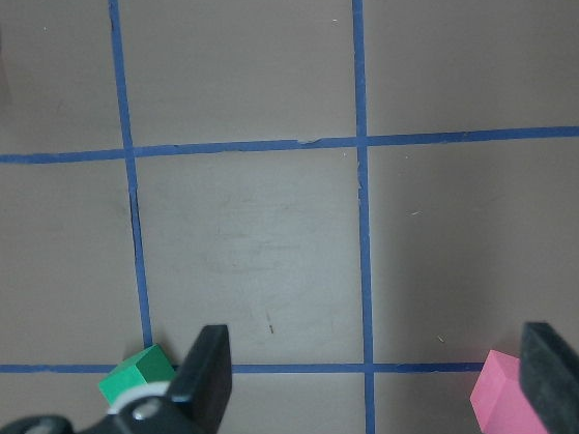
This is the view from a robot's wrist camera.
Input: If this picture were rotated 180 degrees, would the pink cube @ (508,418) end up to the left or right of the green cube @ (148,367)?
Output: left
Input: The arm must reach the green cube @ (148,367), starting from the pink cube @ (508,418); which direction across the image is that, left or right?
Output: left
